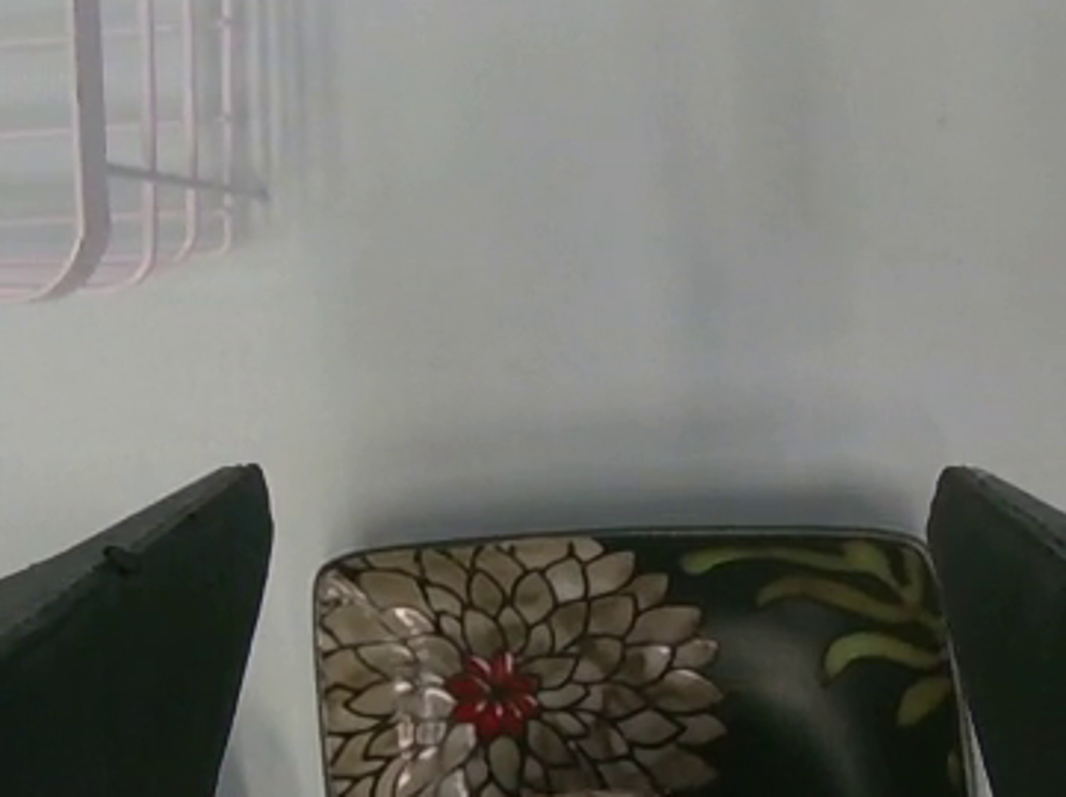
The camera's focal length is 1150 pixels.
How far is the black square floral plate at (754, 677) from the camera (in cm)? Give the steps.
Real size ≈ 18.8 cm
Edges: (332, 795), (967, 795)
Size in the image = 967 - 332 = 635 px
Distance = focal length * real size / size in the image = 1150 * 18.8 / 635 = 34.0 cm
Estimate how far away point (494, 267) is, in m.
0.359
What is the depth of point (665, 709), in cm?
34.0
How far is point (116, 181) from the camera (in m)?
0.393
